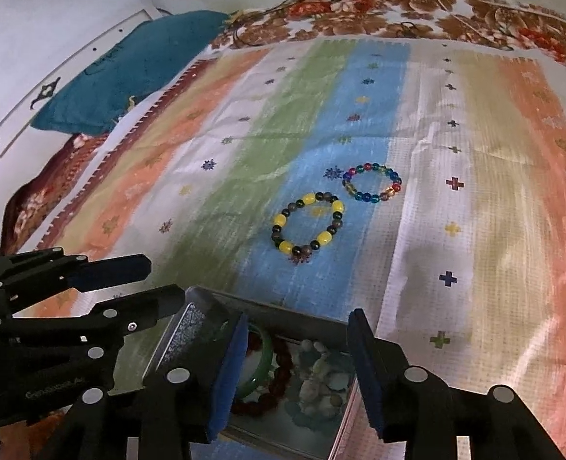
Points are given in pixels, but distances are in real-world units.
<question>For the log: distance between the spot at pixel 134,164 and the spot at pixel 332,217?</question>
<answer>The spot at pixel 332,217 lies at a distance from the spot at pixel 134,164 of about 40.6cm.</answer>
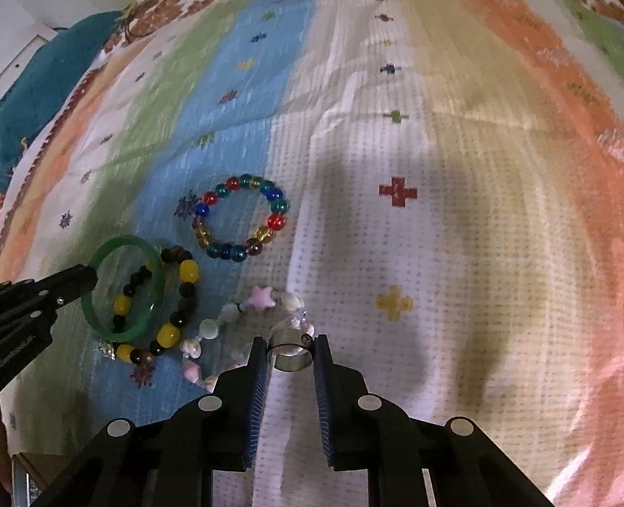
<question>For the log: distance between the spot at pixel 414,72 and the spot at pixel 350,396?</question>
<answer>The spot at pixel 350,396 lies at a distance from the spot at pixel 414,72 of about 21.8cm.</answer>
